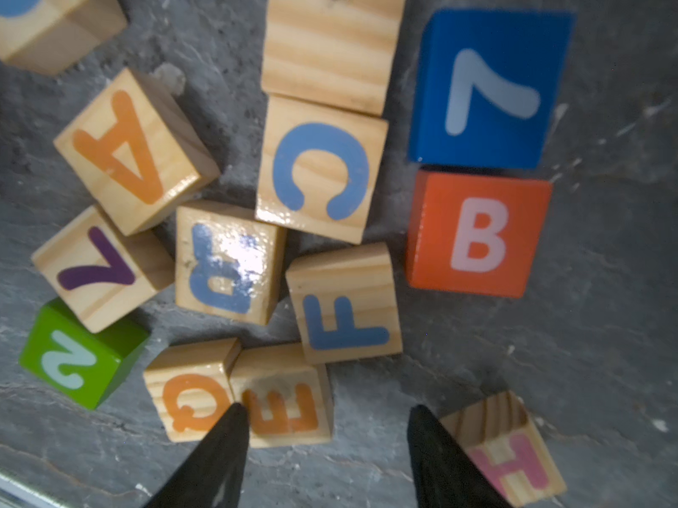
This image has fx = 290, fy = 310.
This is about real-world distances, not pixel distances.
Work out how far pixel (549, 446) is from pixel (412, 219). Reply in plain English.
About 3.9 inches, straight-line.
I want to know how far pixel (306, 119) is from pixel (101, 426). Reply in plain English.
Straight line: 5.9 inches.
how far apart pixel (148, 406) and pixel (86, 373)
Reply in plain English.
Best guess: 1.3 inches.
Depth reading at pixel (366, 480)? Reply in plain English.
4.7 inches or so.
